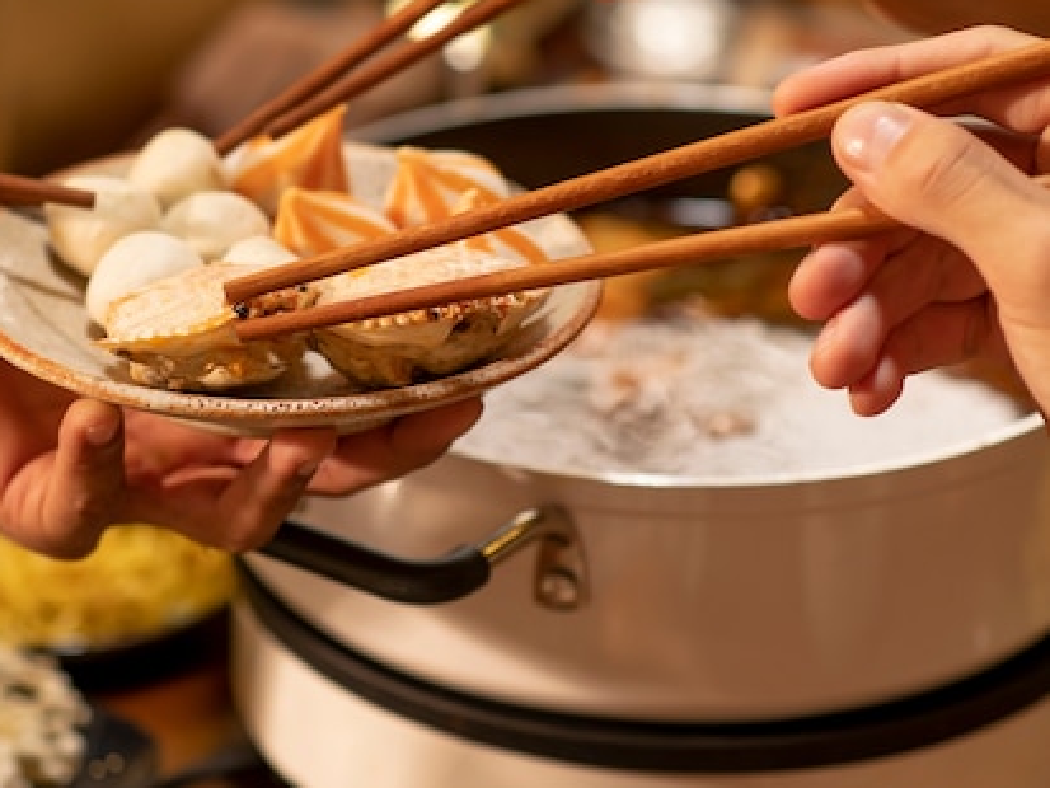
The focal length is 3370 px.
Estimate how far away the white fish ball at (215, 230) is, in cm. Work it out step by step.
Opposite edges: (159, 226), (271, 226)
True size ≈ 2.9 cm
Apparent size = 271 − 159 = 112 px
Depth = focal length × true size ÷ apparent size = 3370 × 2.9 ÷ 112 = 87.3 cm
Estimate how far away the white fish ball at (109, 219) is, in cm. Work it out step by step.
Opposite edges: (62, 260), (151, 192)
True size ≈ 2.9 cm
Apparent size = √((151 − 62)² + (260 − 192)²) = 112 px
Depth = focal length × true size ÷ apparent size = 3370 × 2.9 ÷ 112 = 87.3 cm
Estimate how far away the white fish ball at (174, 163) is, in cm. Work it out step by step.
Opposite edges: (128, 182), (216, 150)
True size ≈ 2.5 cm
Apparent size = √((216 − 128)² + (182 − 150)²) = 94 px
Depth = focal length × true size ÷ apparent size = 3370 × 2.5 ÷ 94 = 89.6 cm
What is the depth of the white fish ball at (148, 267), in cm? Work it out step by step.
Opposite edges: (87, 314), (194, 247)
True size ≈ 3.2 cm
Apparent size = √((194 − 87)² + (314 − 247)²) = 126 px
Depth = focal length × true size ÷ apparent size = 3370 × 3.2 ÷ 126 = 85.6 cm
